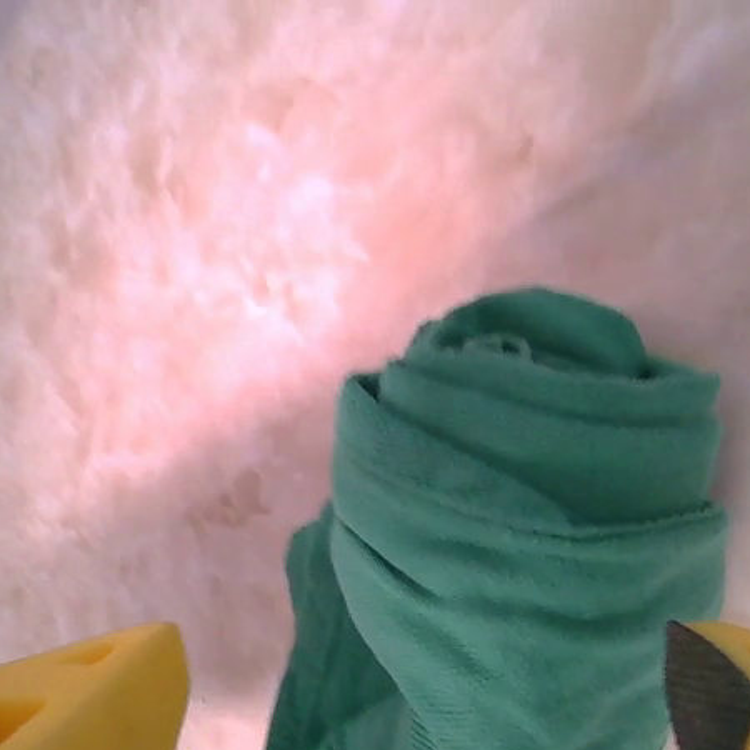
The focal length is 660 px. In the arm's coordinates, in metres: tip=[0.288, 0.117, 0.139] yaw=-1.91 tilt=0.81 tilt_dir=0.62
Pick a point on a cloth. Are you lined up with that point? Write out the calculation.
Cloth: at (510, 542)
Where the gripper would land, going straight down: (618, 565)
Offset right in the picture ≈ -0.018 m
Offset up in the picture ≈ 0.005 m
Picture right, in the arm's axes = (cos(yaw), sin(yaw)) = (cos(-1.91), sin(-1.91)) = (-0.333, -0.943)
Picture up, in the arm's axes = (-sin(yaw), cos(yaw)) = (0.943, -0.333)
Move = offset right × picture right + offset up × picture up = -0.018 × (-0.333, -0.943) + 0.005 × (0.943, -0.333) = (0.011, 0.015) m
New position = tip + move = (0.288, 0.117) + (0.011, 0.015) = (0.299, 0.132) m
Length of the move = √(0.011² + 0.015²) = 0.019 m
Lined up (within 0.02 m)? 0.019 < 0.02, so yes
